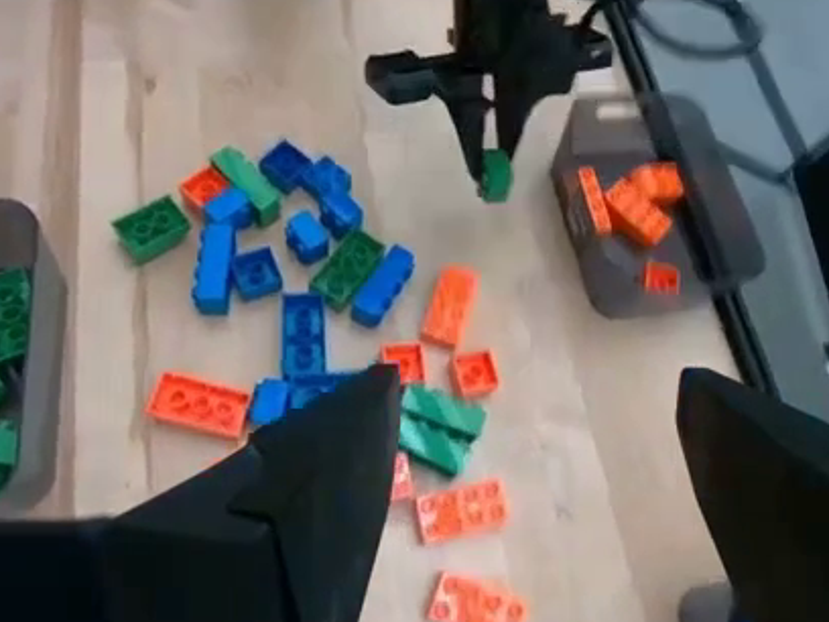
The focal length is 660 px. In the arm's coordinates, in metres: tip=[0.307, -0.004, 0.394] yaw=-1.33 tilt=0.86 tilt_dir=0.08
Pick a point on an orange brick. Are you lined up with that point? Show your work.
Orange brick: at (456, 283)
Where the gripper would land if lowered vertically: (395, 563)
Error right in the image ≈ 0.034 m
Error up in the image ≈ 0.214 m
Image right, in the arm's axes = (cos(yaw), sin(yaw)) = (cos(-1.33), sin(-1.33)) = (0.238, -0.971)
Image up, in the arm's axes = (-sin(yaw), cos(yaw)) = (0.971, 0.238)
Move = error right · image right + error up · image up = 0.034 · (0.238, -0.971) + 0.214 · (0.971, 0.238) = (0.216, 0.018) m
Goal = tip + move = (0.307, -0.004) + (0.216, 0.018) = (0.523, 0.014) m
Length of the move = √(0.216² + 0.018²) = 0.217 m
Lined up (within 0.02 m)? 0.217 ≥ 0.02, so no
